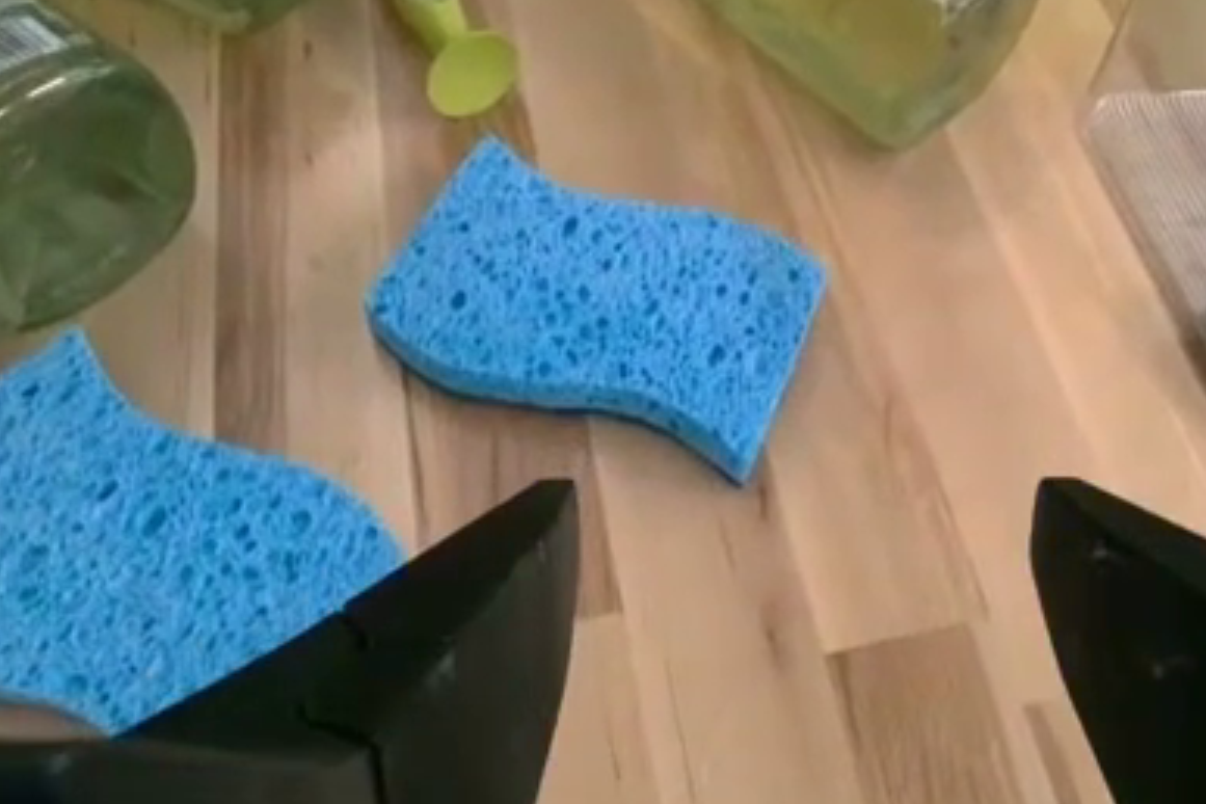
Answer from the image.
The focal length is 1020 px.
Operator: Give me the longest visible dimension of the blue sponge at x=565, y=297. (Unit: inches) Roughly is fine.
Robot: Looks like 4 in.
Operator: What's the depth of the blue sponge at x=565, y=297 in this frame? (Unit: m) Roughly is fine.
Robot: About 0.26 m from the camera.
